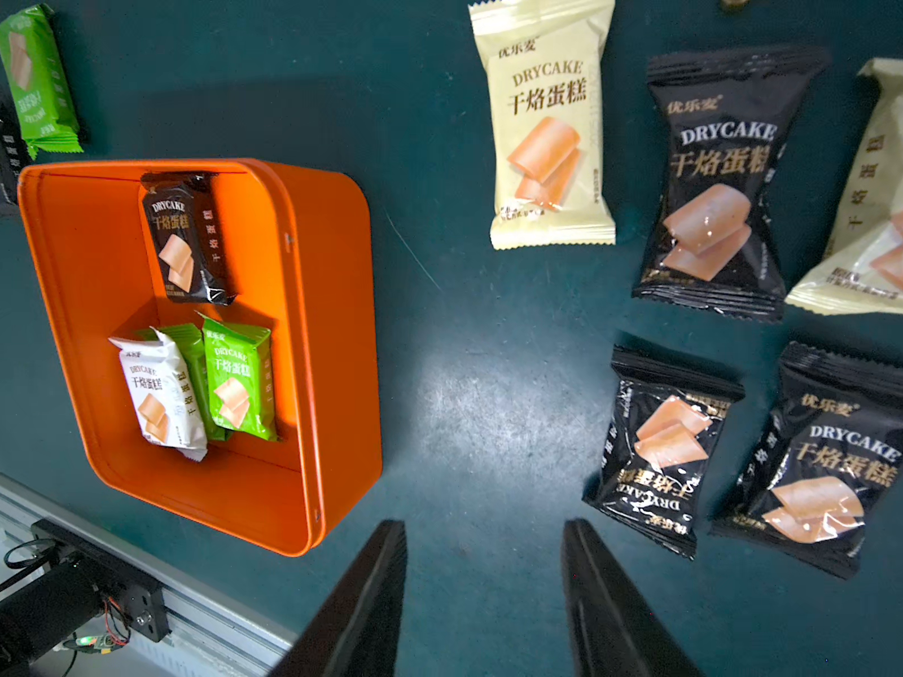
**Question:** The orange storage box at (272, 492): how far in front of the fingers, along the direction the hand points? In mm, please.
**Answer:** Around 116 mm.

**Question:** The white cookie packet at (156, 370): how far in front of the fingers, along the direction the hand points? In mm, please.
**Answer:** Around 142 mm.

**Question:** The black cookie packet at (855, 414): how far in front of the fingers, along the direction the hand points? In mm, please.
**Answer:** Around 52 mm.

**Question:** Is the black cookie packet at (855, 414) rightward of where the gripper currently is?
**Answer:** Yes.

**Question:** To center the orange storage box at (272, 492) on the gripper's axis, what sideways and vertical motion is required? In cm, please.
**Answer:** Left 13.5 cm, then down 11.1 cm.

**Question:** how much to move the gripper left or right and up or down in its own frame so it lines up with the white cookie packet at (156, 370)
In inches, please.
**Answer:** Left 8.1 in, then down 1.6 in.

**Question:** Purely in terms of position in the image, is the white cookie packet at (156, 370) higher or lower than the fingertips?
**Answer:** Higher.

